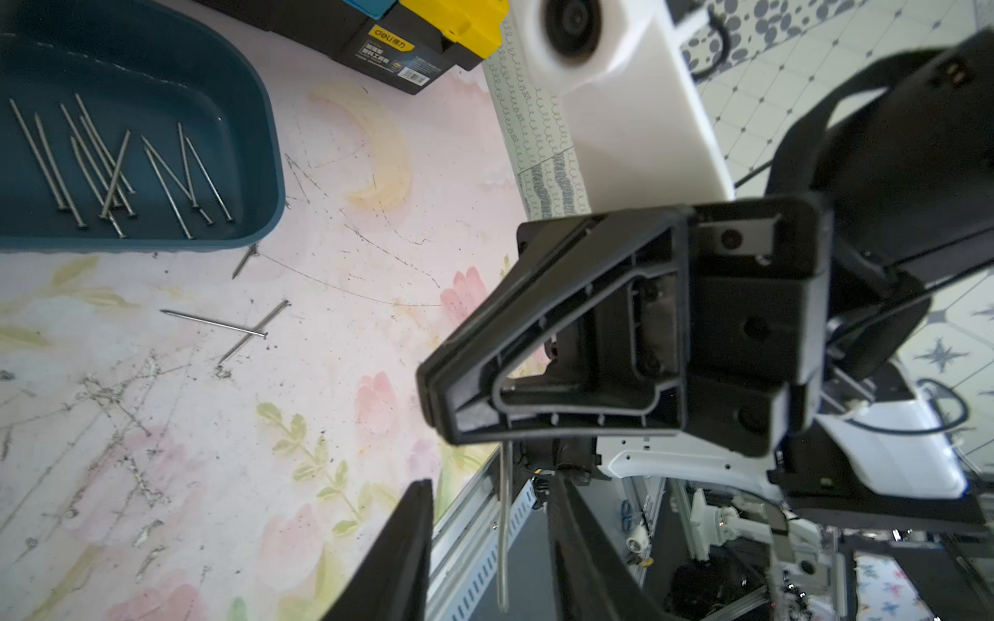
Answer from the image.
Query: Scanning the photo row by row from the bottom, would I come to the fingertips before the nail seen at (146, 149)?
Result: Yes.
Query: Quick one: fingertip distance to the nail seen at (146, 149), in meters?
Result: It measures 0.364 meters.
